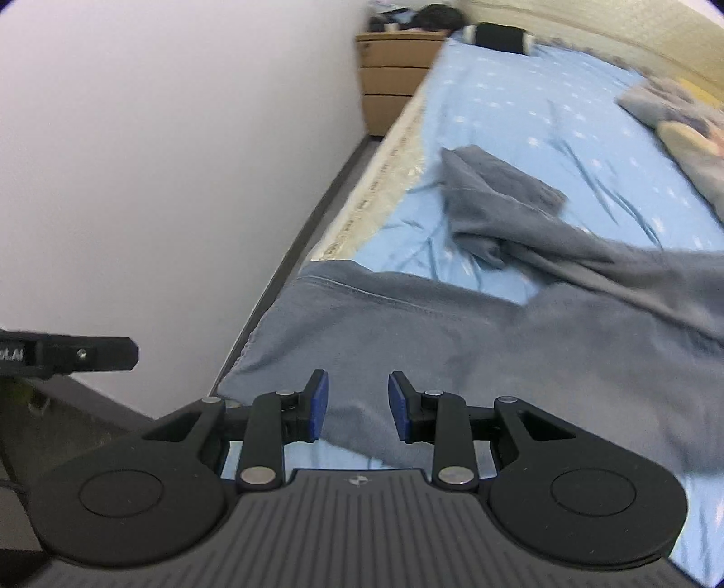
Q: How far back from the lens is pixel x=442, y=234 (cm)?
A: About 49.3 cm from the camera.
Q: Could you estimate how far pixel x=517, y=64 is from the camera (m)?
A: Around 0.904 m.
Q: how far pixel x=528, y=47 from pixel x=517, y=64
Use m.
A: I get 0.189 m.
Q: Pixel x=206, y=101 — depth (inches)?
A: Roughly 25.4 in.
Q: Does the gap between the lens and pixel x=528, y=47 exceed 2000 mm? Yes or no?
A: no
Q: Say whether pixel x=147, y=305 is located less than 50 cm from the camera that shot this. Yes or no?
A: no
